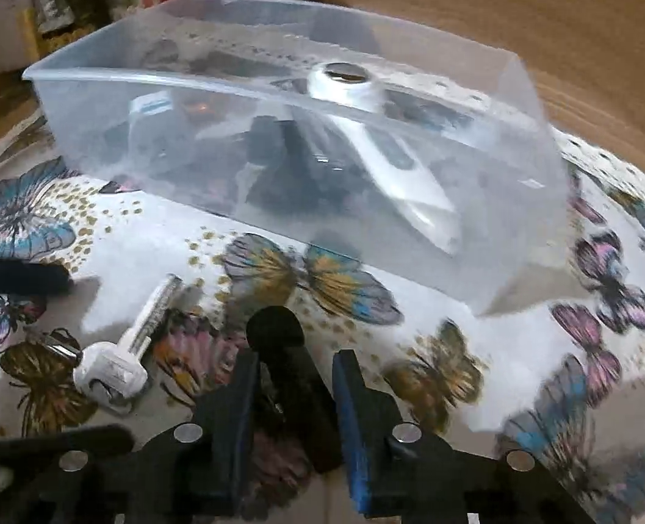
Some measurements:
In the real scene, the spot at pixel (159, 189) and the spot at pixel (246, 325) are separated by 89 mm, point to point.
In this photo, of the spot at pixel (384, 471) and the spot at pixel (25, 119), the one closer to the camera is the spot at pixel (384, 471).
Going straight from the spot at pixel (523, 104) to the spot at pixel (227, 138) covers 144 mm.
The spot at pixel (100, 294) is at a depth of 144 mm.
